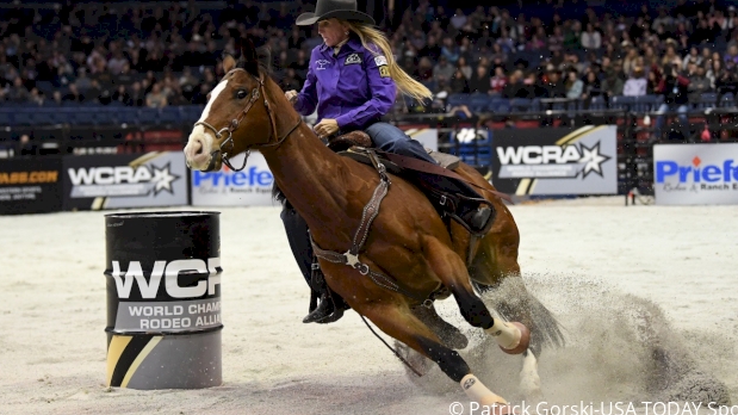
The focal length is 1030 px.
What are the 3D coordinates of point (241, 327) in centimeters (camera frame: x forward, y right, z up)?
(808, -100, -94)

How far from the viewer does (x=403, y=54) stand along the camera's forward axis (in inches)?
1004

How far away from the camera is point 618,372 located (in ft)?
19.2

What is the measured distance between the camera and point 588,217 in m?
15.1

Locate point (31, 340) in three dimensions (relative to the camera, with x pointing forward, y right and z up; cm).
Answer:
(769, -252, -99)

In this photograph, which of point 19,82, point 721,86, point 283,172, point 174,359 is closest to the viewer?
point 283,172

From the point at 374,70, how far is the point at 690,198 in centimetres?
1185

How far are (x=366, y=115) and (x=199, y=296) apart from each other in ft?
4.86

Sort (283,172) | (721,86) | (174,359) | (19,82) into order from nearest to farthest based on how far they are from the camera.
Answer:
(283,172), (174,359), (721,86), (19,82)

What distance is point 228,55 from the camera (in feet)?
16.5

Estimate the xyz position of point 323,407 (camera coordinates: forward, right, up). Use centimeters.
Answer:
(554, -24, -107)

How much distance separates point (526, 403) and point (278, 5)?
2777 centimetres

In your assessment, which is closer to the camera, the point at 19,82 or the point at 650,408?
the point at 650,408

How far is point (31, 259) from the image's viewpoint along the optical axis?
12.4 m

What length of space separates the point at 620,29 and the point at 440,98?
7065mm

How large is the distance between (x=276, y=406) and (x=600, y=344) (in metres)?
1.96

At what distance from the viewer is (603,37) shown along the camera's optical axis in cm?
2526

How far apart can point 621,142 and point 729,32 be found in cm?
816

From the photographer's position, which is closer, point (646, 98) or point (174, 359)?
point (174, 359)

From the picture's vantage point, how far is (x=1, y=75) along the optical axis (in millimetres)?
26293

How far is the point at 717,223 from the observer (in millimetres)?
13600

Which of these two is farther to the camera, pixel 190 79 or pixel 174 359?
pixel 190 79

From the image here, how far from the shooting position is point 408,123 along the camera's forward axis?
19.1 meters
